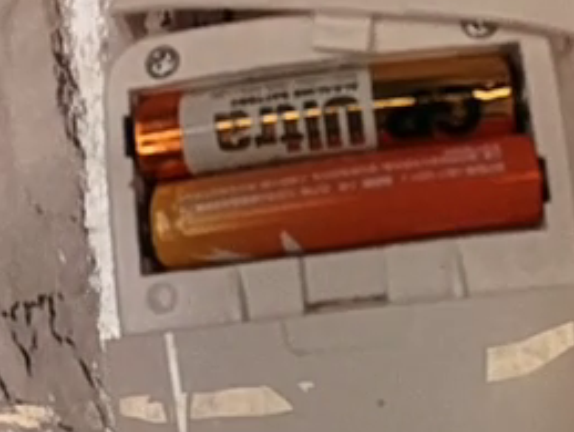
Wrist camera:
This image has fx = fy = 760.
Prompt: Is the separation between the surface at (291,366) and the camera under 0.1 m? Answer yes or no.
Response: yes

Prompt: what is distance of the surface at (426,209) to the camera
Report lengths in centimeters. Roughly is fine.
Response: 8 cm

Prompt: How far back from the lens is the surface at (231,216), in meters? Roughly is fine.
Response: 0.08 m

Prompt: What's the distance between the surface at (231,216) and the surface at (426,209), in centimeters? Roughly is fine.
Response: 2 cm

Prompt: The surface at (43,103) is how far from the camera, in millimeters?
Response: 104 mm

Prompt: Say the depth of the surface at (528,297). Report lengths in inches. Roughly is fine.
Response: 3 in

